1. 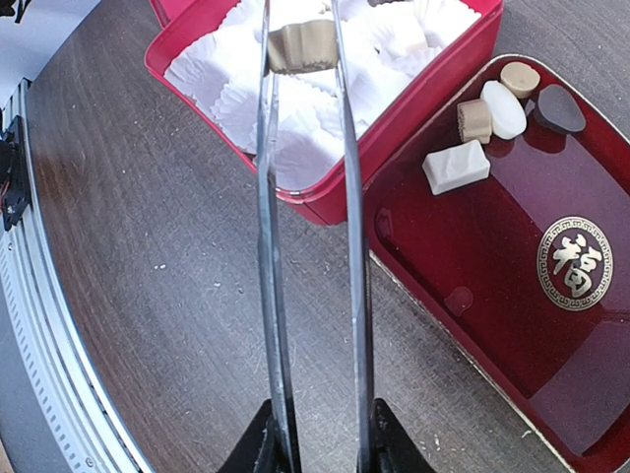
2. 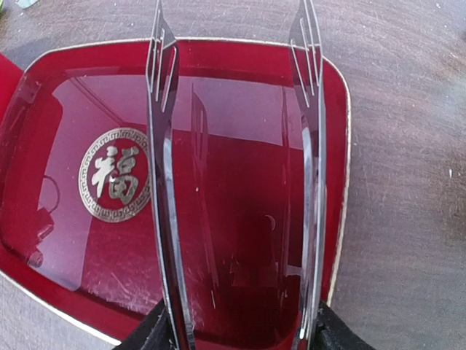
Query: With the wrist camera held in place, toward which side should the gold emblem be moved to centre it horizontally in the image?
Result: right
